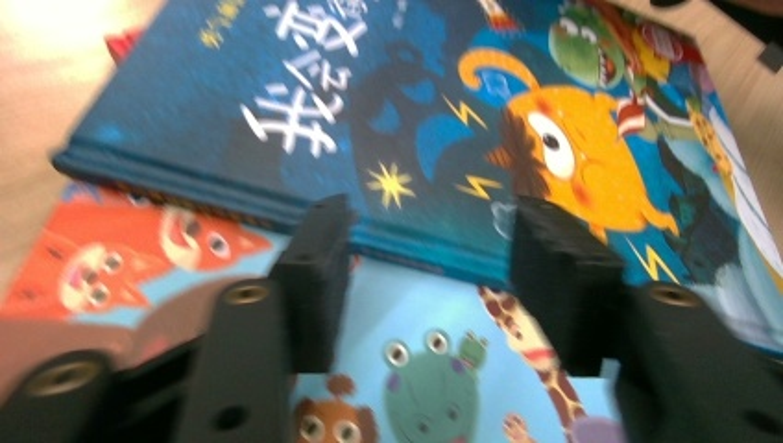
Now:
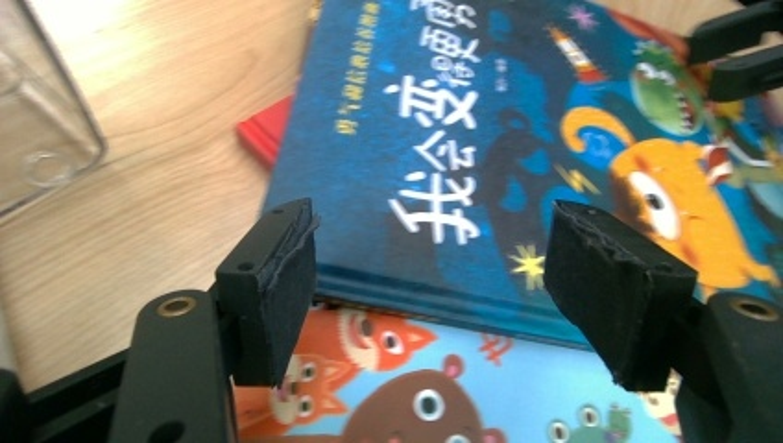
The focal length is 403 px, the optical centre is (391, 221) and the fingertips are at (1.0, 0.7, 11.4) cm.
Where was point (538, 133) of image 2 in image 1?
[429, 67]
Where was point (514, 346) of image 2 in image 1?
[361, 263]
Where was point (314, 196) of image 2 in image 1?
[157, 95]
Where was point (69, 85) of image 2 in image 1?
out of view
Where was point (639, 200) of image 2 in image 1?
[534, 139]
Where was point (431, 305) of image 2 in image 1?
[265, 209]
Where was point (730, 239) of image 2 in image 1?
[631, 186]
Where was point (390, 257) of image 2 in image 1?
[228, 159]
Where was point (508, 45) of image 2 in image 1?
out of view
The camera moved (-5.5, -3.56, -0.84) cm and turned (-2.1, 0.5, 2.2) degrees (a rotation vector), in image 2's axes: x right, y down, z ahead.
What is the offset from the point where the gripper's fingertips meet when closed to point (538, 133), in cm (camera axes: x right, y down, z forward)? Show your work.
Same point in image 1: (429, 67)
Lens distortion: small
Without the rotation = (429, 67) rotated by (2.1, -0.5, -2.2) degrees = (420, 49)
Disparity in x = 420 - 538 = -118 px
Pixels from centre = 420 - 391 = 29 px
Depth = (focal length × move right - pixels from centre × move ahead) / disparity = (403 × (-5.5) - 29 × (-0.84)) / (-118) = (-2216.5 - (-24.36)) / (-118) = -2192.14 / (-118) = 18.6 cm
Right of the camera = (x - centre x) × depth / focal length = (538 - 391) × 18.6 / 403 = 6.8 cm
Down from the camera = (y - centre y) × depth / focal length = (133 - 221) × 18.6 / 403 = -4.1 cm
Offset = (right, down, depth) - fingertips = (6.8, -4.1, 18.6) - (1.0, 0.7, 11.4) = (5.8, -4.8, 7.2) cm
Between the fingers? no
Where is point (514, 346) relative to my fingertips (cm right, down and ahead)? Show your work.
Same point in image 1: (361, 263)
Lens distortion: small
Without the rotation = (361, 263) rotated by (2.1, -0.5, -2.2) degrees = (359, 249)
Disparity in x = 359 - 514 = -155 px
Pixels from centre = 359 - 391 = -32 px
Depth = (focal length × move right - pixels from centre × move ahead) / disparity = (403 × (-5.5) - (-32) × (-0.84)) / (-155) = (-2216.5 - 26.88) / (-155) = -2243.38 / (-155) = 14.5 cm
Right of the camera = (x - centre x) × depth / focal length = (514 - 391) × 14.5 / 403 = 4.4 cm
Down from the camera = (y - centre y) × depth / focal length = (346 - 221) × 14.5 / 403 = 4.5 cm
Offset = (right, down, depth) - fingertips = (4.4, 4.5, 14.5) - (1.0, 0.7, 11.4) = (3.4, 3.8, 3.1) cm
Between the fingers? no
